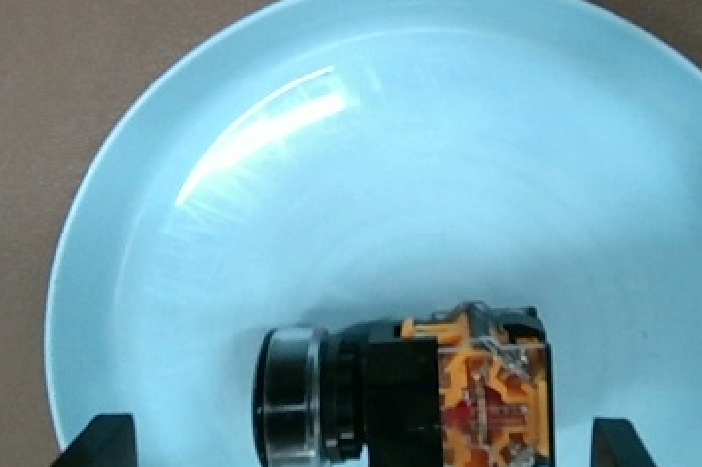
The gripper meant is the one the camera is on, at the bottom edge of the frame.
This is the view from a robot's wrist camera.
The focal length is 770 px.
### is the light blue plate at (x=426, y=122) more right than the gripper fingers
Return a boolean.
true

### Could you work out how far sideways the hand must move to line up with the orange switch at (x=406, y=404)? Reply in plain English.
The left/right displacement of the orange switch at (x=406, y=404) relative to the tool tip is 1 cm to the right.

### Determine if the end effector, advanced 1 cm along its pointing direction, would still be short of the light blue plate at (x=426, y=122). Return a boolean.
true

### In this camera frame, is the light blue plate at (x=426, y=122) above or below where the gripper is pointing, i.e. should it move up or down? Reply in plain English.
In the wrist camera frame, the gripper points at the light blue plate at (x=426, y=122) by going up.

